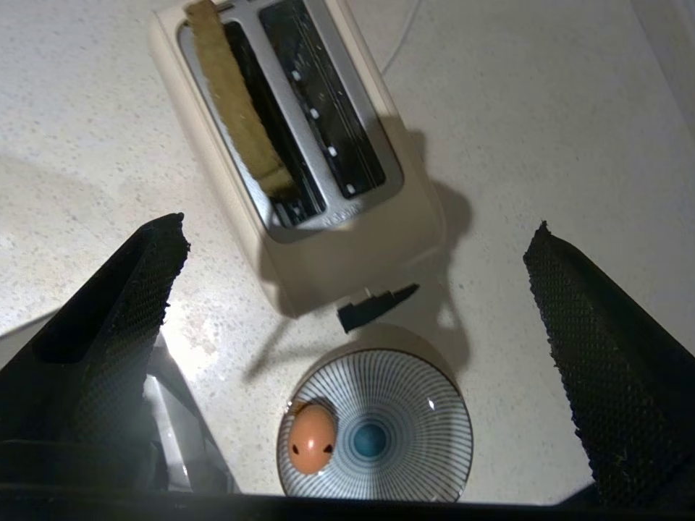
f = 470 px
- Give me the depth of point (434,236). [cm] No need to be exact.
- 30 centimetres
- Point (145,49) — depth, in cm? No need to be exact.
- 43 centimetres
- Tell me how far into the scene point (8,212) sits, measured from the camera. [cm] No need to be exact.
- 40 centimetres
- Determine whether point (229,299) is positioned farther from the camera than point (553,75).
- no
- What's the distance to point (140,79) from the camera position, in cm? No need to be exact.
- 42 centimetres
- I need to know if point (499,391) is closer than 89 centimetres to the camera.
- yes
